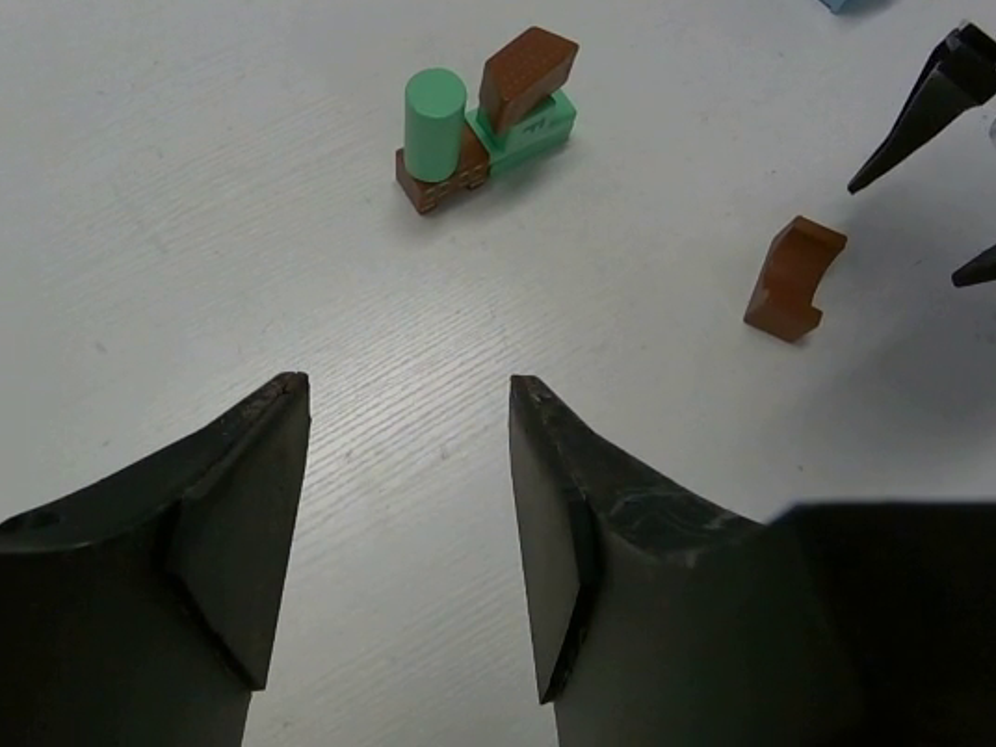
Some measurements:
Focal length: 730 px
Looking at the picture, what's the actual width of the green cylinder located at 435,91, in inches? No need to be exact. About 1 in across.
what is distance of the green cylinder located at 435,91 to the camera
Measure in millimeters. 346 mm, roughly.
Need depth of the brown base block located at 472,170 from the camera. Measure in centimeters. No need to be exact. I'd estimate 41 cm.
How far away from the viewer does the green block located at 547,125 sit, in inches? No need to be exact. Maybe 16 in.
